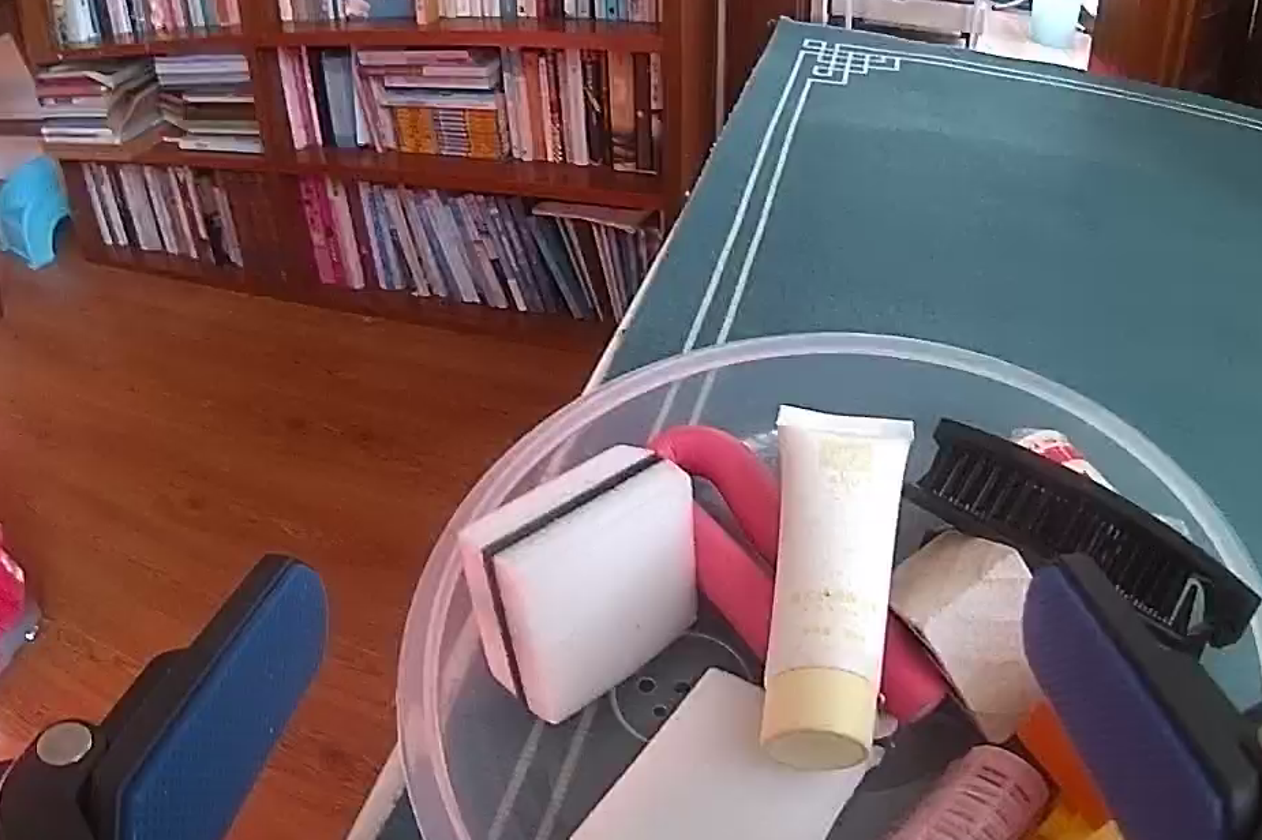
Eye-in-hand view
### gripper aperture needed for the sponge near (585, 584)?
5.9 cm.

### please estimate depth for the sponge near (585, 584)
18.0 cm.

